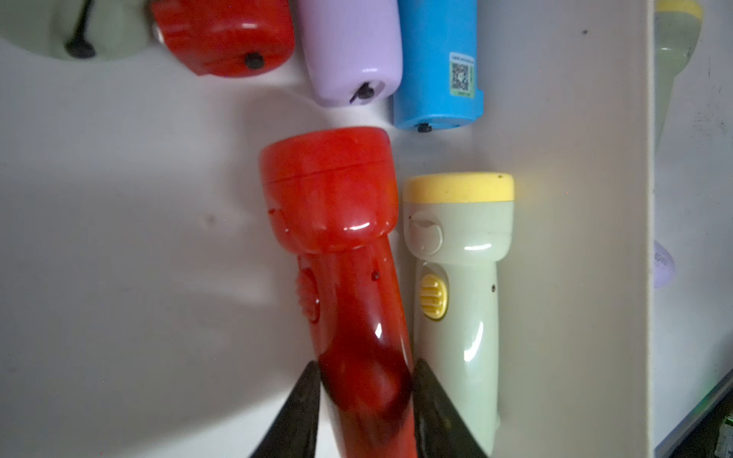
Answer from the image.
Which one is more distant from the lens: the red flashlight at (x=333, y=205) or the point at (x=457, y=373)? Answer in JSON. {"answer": "point at (x=457, y=373)"}
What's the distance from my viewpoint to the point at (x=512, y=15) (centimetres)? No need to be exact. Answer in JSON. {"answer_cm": 11}
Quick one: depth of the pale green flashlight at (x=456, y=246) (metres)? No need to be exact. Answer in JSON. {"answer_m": 0.10}
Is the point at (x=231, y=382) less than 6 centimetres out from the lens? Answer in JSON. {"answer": false}
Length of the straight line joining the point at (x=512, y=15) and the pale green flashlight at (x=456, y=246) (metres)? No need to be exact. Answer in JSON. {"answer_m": 0.09}
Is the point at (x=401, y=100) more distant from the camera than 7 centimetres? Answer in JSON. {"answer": true}
